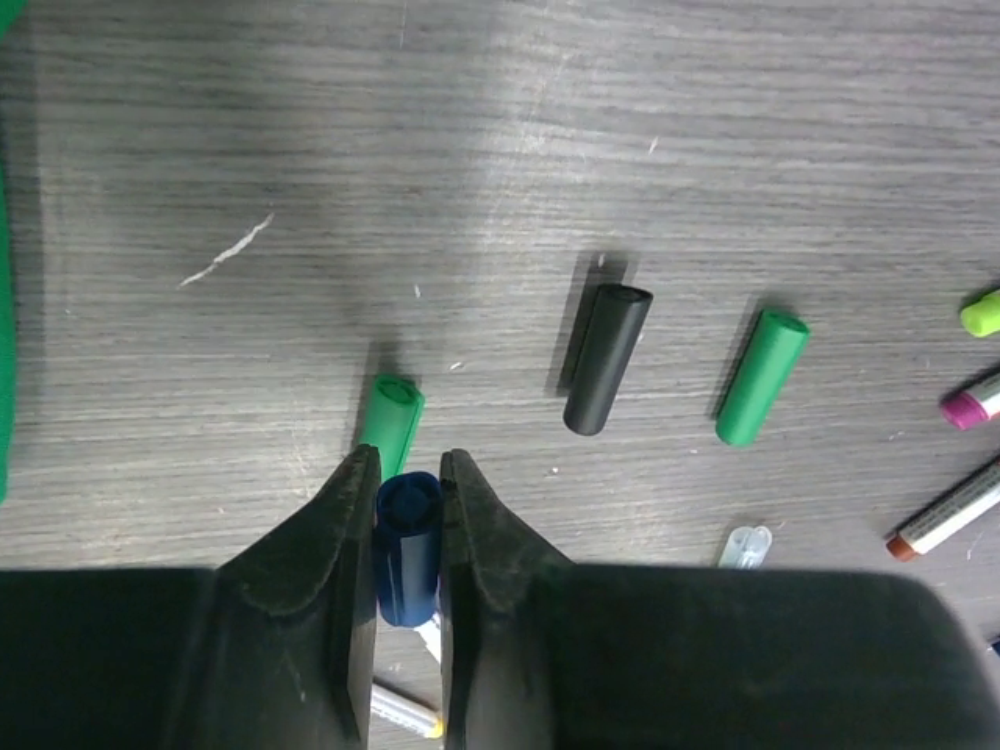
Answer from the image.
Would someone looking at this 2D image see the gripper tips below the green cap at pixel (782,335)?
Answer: Yes.
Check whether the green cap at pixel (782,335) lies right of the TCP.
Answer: yes
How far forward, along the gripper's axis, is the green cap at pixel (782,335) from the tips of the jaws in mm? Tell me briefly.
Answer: 33 mm or so.
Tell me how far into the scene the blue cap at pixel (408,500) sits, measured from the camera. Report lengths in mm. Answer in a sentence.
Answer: The blue cap at pixel (408,500) sits about 118 mm away.
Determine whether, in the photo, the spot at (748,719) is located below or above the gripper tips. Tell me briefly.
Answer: In the photo, the spot at (748,719) is below the gripper tips.
